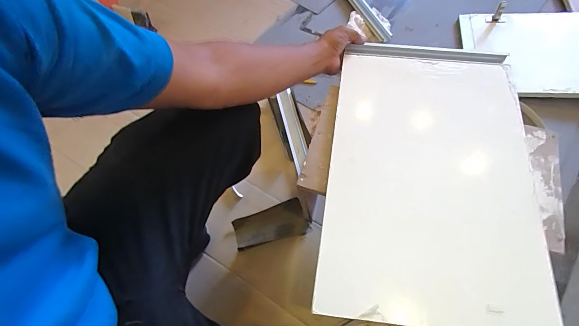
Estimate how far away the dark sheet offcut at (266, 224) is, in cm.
73.6
